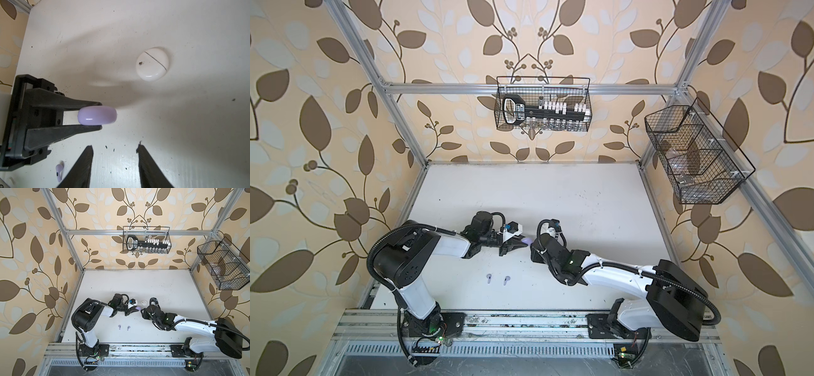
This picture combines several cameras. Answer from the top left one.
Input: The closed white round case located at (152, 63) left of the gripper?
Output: nope
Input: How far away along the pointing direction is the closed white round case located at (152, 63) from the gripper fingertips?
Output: Approx. 3.7 in.
